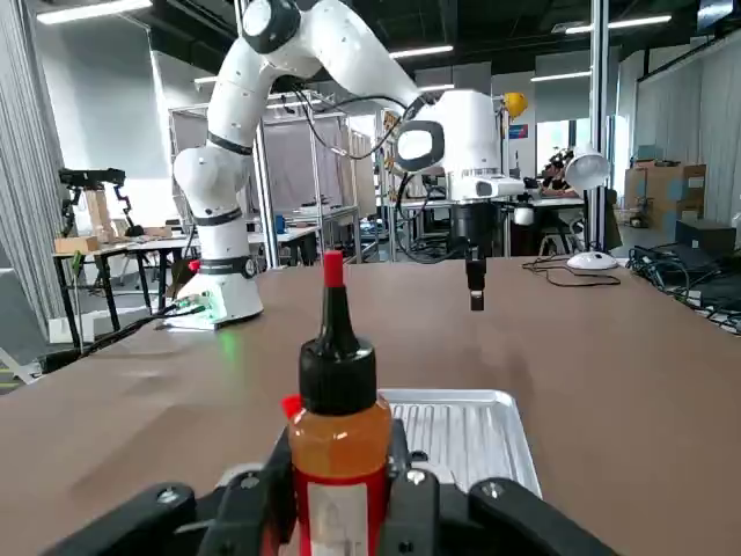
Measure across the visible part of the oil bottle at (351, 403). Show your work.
Real size ≈ 2.4 cm
Edges: (301, 403), (387, 403)
Size in the image = 387 − 301 = 86 px
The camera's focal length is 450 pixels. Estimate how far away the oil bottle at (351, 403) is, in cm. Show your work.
Depth = focal length × real size ÷ size in the image = 450 × 2.4 ÷ 86 = 12.6 cm
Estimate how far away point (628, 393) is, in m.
0.59
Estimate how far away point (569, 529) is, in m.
0.09
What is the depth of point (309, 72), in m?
0.83
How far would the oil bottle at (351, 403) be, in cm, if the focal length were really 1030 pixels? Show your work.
Depth = focal length × real size ÷ size in the image = 1030 × 2.4 ÷ 86 = 28.7 cm
